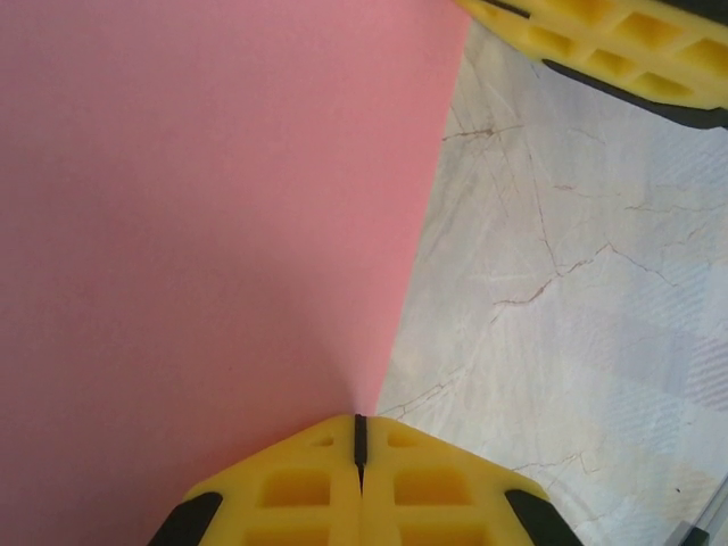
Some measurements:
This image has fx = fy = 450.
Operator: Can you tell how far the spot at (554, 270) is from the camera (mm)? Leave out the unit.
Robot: 137
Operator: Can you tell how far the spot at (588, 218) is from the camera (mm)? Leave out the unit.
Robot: 146
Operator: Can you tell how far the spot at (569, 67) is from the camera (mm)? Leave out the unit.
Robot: 95
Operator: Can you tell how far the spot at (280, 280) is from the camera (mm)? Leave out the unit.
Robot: 77
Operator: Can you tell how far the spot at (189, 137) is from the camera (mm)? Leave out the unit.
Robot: 63
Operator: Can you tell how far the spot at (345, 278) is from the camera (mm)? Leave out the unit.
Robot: 86
